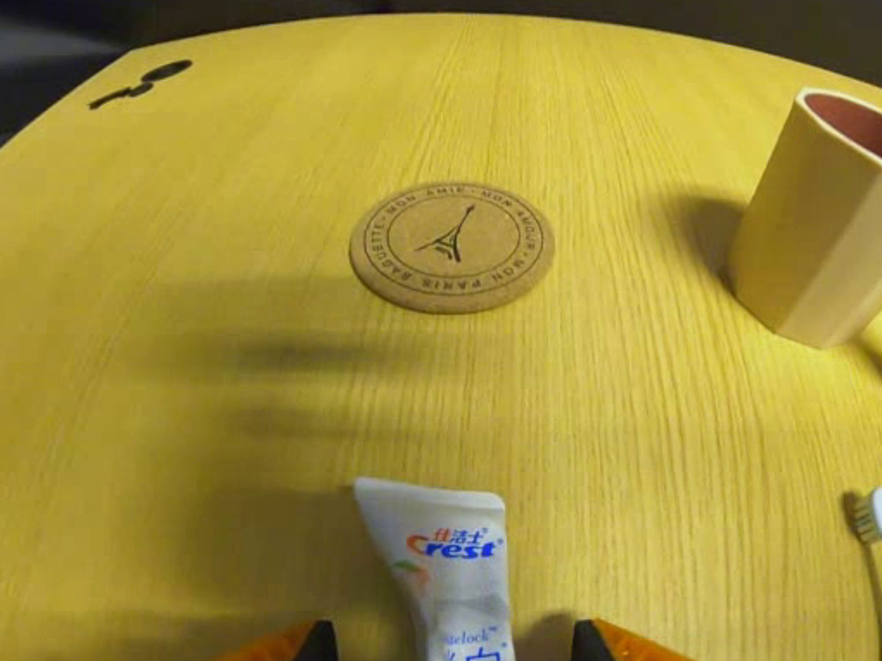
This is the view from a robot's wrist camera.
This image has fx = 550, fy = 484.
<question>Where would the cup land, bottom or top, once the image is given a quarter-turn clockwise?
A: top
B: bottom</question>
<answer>B: bottom</answer>
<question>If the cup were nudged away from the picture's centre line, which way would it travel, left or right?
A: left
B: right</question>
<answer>B: right</answer>
